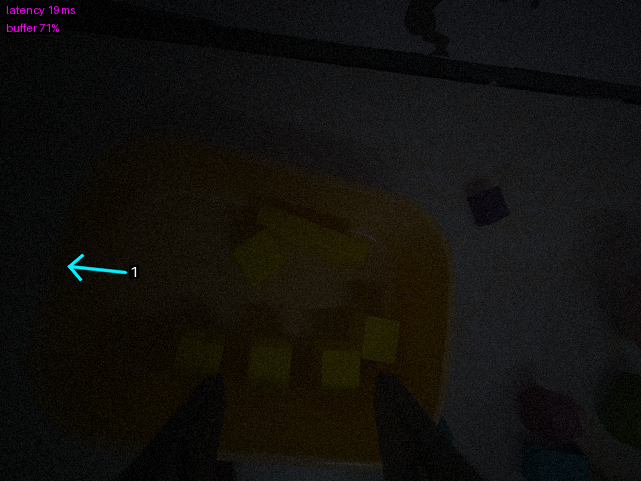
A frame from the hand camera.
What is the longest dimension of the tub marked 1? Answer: 249 millimeters
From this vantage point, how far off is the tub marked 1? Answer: 150 millimeters
